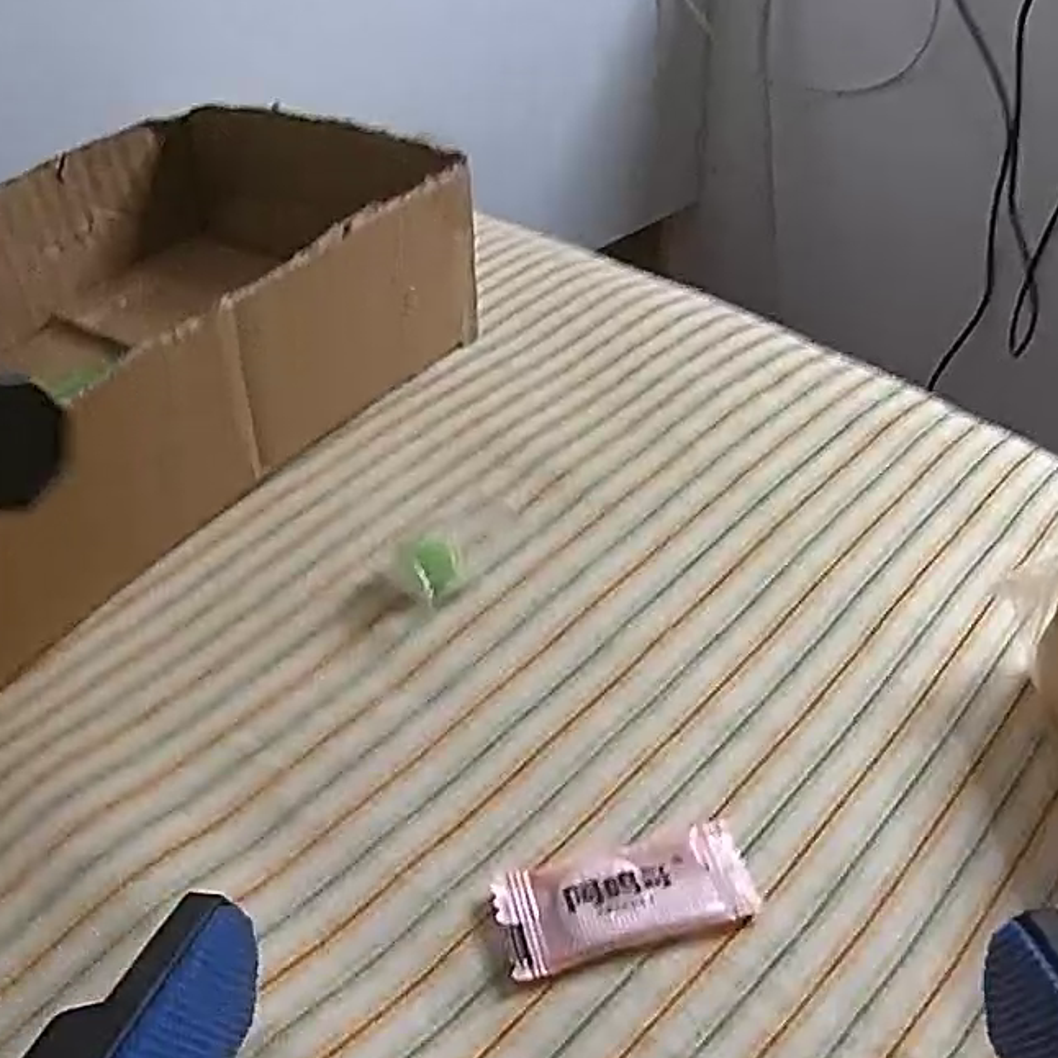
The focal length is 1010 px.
Query: If the pink wrapped snack and the small green candy at [426, 565] swapped places, which way would the small green candy at [426, 565] have to move across the image, right or left?
(A) right
(B) left
Result: (A) right
Query: If the small green candy at [426, 565] were knocked directly away from the pink wrapped snack, would it slide toward the right or left edge of the picture?
(A) left
(B) right
Result: (A) left
